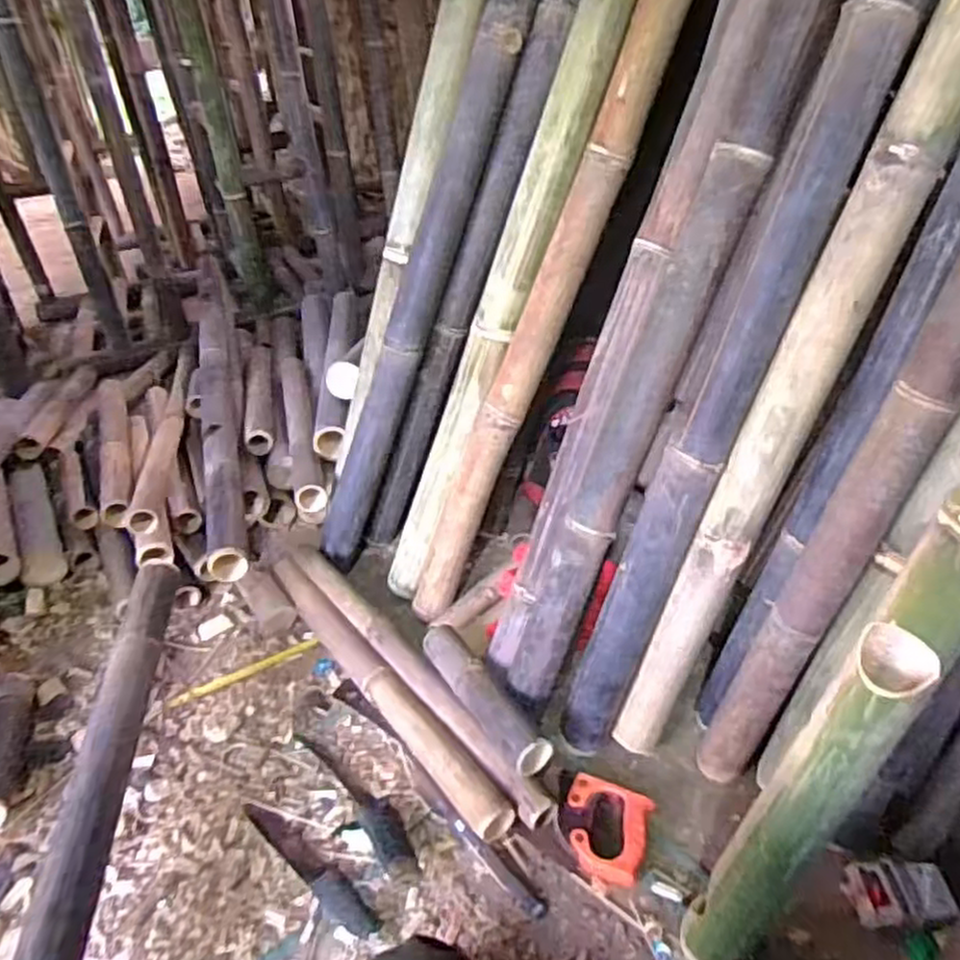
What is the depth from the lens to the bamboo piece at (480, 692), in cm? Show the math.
Edge pixels: (427, 631), (543, 768)
Real size parallel to the image plane: about 24.9 cm
Size in the image = sqrt((543 - 427)^2 + (768 - 631)^2) = 180 px
Focal length: about 750 px
Depth = focal length * real size / size in the image = 750 * 24.9 / 180 = 103.8 cm
